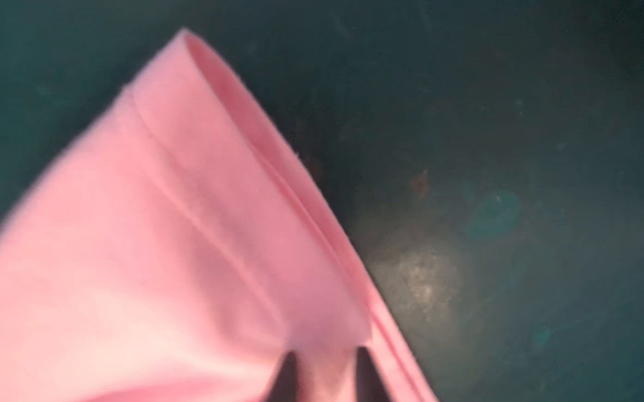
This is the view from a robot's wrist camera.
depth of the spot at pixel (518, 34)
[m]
Estimated at 0.094 m.

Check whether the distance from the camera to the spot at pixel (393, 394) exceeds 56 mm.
Yes.

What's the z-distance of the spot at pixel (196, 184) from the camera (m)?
I'd estimate 0.079 m.

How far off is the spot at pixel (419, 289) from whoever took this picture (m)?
Somewhere near 0.116 m.

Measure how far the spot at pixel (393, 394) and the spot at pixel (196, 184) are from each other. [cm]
It comes to 11.0 cm.

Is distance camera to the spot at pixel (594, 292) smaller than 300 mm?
Yes.

